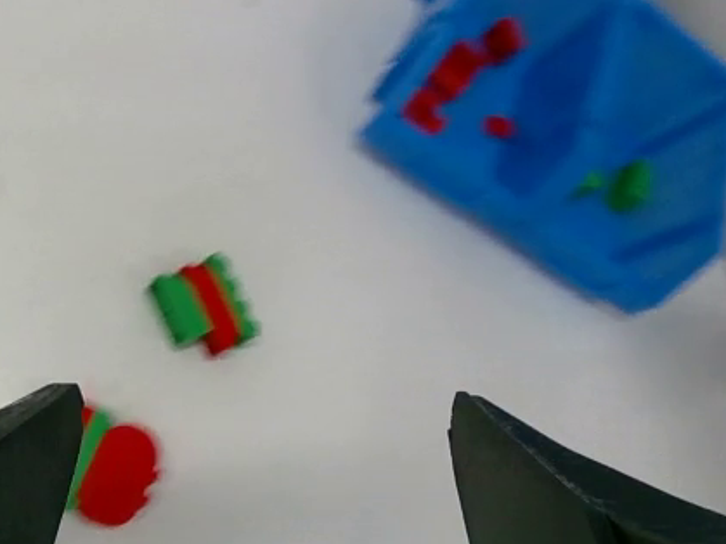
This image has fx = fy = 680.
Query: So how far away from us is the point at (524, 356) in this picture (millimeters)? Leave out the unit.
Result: 607
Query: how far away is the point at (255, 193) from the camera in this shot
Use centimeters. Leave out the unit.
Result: 52.5
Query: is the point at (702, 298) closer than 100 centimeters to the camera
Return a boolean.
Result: True
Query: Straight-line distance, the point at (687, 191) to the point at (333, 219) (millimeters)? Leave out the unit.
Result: 333
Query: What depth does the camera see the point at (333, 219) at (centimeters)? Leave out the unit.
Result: 55.3
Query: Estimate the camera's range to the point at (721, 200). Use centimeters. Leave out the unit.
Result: 61.5
